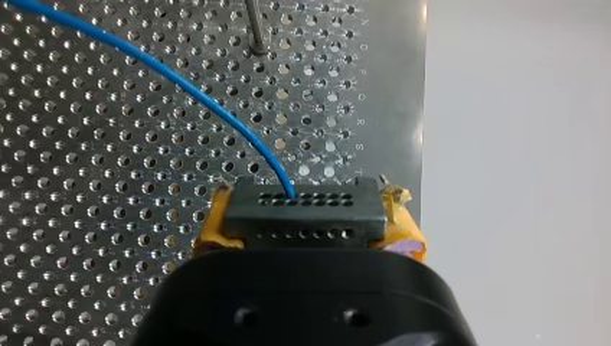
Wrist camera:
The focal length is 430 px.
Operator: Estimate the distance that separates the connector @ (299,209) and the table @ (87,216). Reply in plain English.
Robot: ~276mm
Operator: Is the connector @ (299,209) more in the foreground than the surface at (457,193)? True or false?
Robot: True
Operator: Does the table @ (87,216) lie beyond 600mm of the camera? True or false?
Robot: False
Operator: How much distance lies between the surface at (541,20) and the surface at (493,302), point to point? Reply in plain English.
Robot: Just about 233mm.
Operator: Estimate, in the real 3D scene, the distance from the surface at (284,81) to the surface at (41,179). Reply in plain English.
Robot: Just about 204mm.
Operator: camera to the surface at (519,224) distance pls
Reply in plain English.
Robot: Depth: 344mm.
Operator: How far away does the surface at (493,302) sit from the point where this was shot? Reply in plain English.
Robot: 339mm or so.
